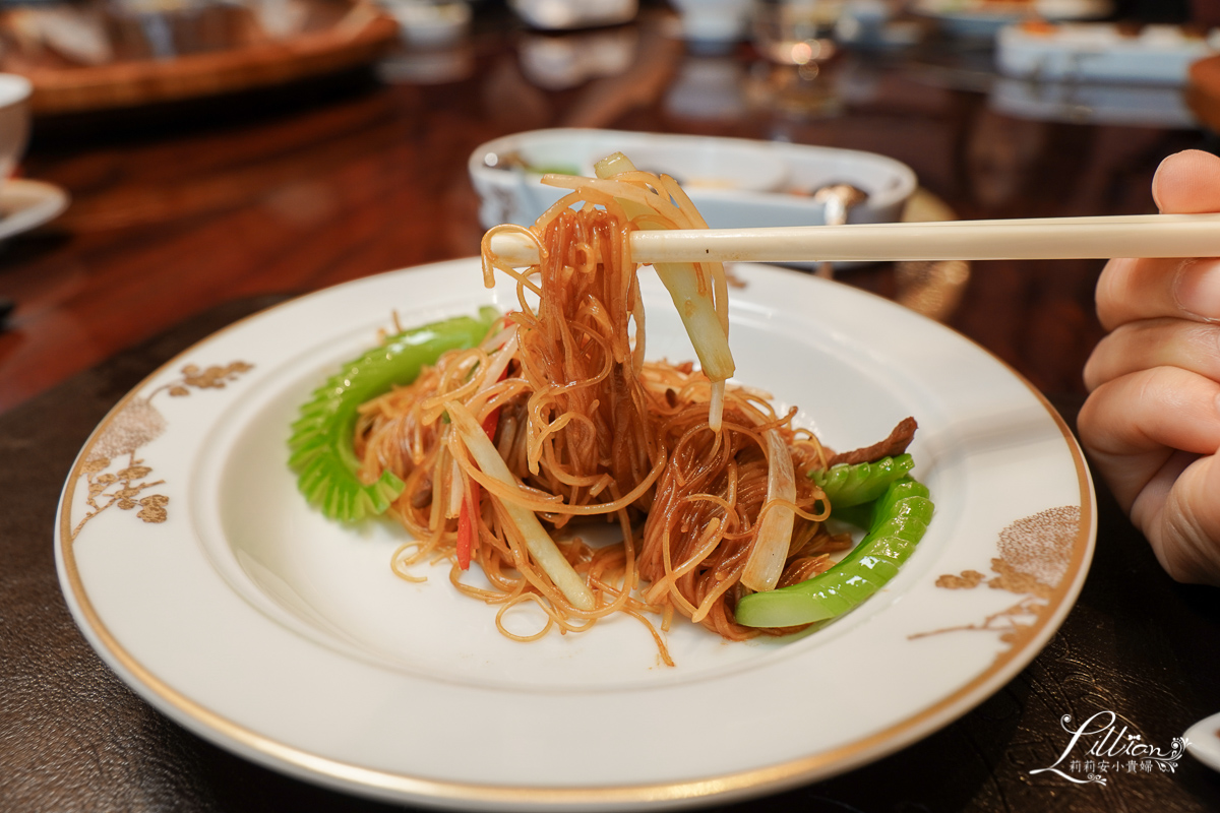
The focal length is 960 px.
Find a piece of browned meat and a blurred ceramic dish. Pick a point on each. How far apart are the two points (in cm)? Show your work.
Piece of browned meat: at (880, 446), depth ~ 21.9 cm
Blurred ceramic dish: at (699, 173), depth ~ 44.6 cm
Gap in the image plane ~ 11.9 cm
Depth gap = 44.6 - 21.9 = 22.7 cm
Total distance = sqrt(gap in the image plane**2 + depth gap**2) = sqrt(11.9**2 + 22.7**2) = 25.6 cm
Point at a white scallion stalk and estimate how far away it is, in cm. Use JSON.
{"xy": [684, 301], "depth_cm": 21.0}
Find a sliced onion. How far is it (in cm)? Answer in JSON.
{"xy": [517, 511], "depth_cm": 22.3}
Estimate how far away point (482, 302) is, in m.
0.290
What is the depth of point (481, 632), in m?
0.212
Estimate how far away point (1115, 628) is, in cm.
19.6
